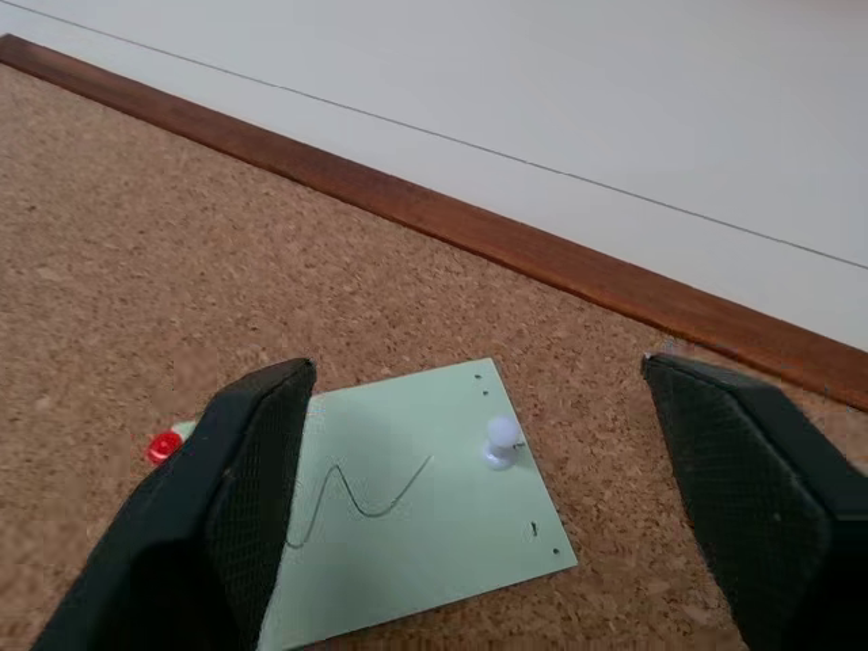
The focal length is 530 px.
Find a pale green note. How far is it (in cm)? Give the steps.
Location: (471, 529)
Endpoints: (354, 389), (420, 611)
Size in pixels = sqrt((420 - 354)**2 + (611 - 389)**2) = 232 px
Physical size ~ 4.9 cm
Depth = focal length * physical size / size in pixels = 530 * 4.9 / 232 = 11.2 cm
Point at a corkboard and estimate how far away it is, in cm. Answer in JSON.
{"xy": [167, 267], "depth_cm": 14.9}
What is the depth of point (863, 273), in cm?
16.8
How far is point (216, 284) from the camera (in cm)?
14.5
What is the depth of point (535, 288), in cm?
14.5
